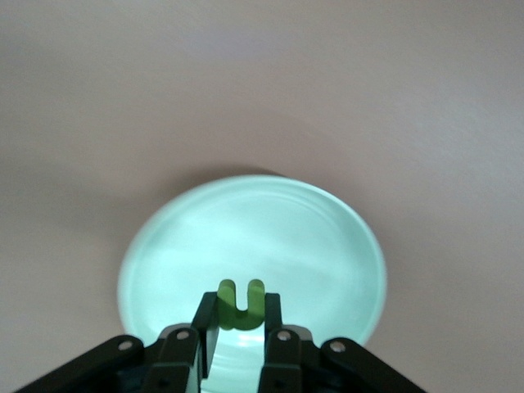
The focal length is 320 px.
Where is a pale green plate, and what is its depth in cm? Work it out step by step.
Position in the image: (275, 229)
Edge pixels: (124, 259), (382, 260)
Apparent size = √((382 − 124)² + (260 − 259)²) = 258 px
Physical size ≈ 18.5 cm
Distance from the camera = focal length × physical size / apparent size = 320 × 18.5 / 258 = 22.9 cm
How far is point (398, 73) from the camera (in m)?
0.22
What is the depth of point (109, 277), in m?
0.25
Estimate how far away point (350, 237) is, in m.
0.24
